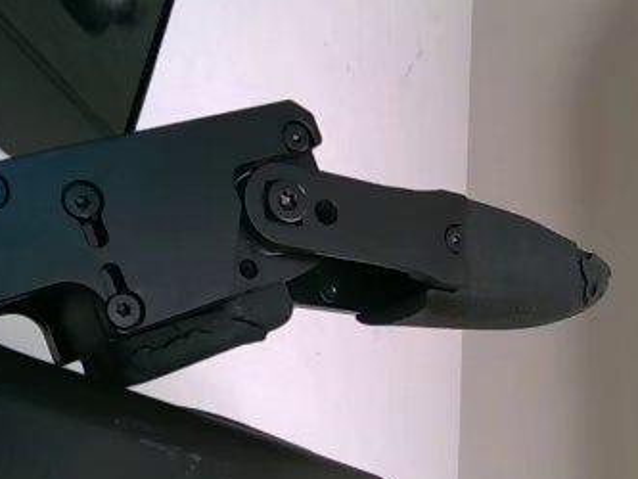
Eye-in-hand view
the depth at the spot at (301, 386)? 40.6 centimeters
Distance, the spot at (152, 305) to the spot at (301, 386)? 33.2 centimeters
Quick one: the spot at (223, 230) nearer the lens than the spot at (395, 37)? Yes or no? yes
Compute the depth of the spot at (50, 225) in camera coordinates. 7.7 centimeters
